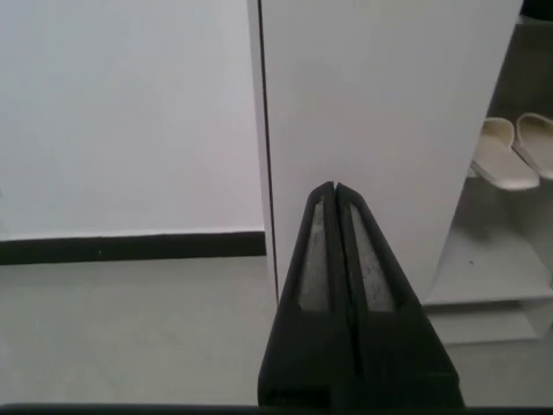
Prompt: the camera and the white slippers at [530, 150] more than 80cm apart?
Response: nope

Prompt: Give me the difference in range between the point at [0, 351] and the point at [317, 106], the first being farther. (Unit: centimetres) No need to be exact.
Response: 40cm

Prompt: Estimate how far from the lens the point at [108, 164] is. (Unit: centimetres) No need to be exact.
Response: 84cm

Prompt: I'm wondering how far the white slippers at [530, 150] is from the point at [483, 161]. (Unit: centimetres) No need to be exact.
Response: 10cm

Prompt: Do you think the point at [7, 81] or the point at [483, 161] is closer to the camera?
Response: the point at [483, 161]

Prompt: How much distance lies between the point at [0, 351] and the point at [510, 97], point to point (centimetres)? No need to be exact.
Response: 120cm

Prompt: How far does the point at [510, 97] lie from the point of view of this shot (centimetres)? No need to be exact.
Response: 75cm

